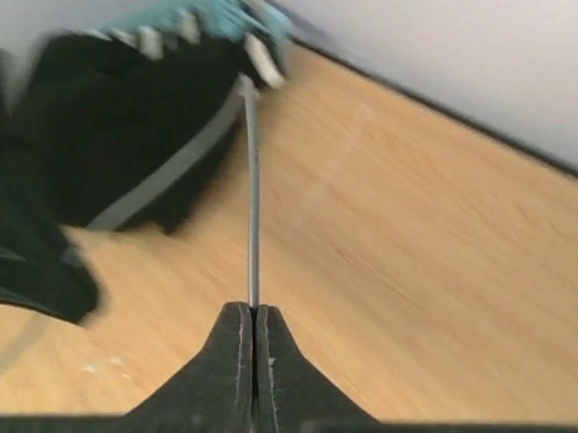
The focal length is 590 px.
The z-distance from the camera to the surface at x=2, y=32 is 0.805 m.
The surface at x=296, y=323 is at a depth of 0.579 m.
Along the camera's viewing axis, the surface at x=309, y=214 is 0.675 m out.
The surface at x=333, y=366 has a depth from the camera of 0.541 m.
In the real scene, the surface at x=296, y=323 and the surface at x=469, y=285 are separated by 0.175 m, point to point.
